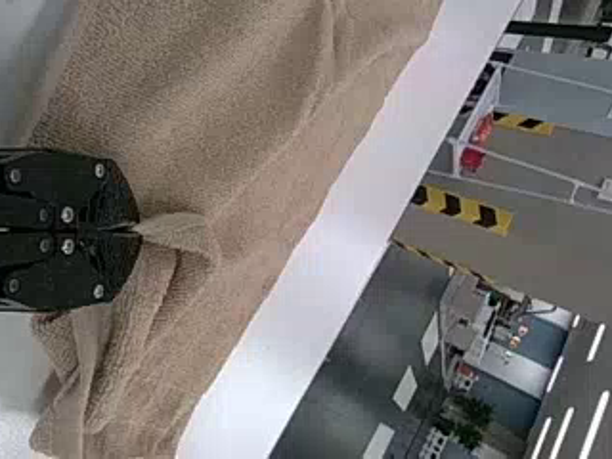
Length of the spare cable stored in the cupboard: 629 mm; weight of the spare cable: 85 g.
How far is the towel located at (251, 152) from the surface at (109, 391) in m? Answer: About 0.17 m apart.
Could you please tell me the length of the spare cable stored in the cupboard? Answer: The spare cable is 629 mm long.
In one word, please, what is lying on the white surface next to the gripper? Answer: Towel
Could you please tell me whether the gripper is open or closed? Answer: The gripper looks closed, with its fingers pinching a fold of cloth.
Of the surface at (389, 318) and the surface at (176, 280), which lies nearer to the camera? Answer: The surface at (176, 280) is nearer.
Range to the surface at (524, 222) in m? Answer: About 2.17 m.
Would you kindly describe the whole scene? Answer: A black gripper is holding a fold of a brown towel that is spread on a white surface. Beyond the edge of the surface is a large indoor space with a grey floor, white railings and yellow-and-black striped markings. The background appears sideways, with bright strip lights and some green plants in the distance.
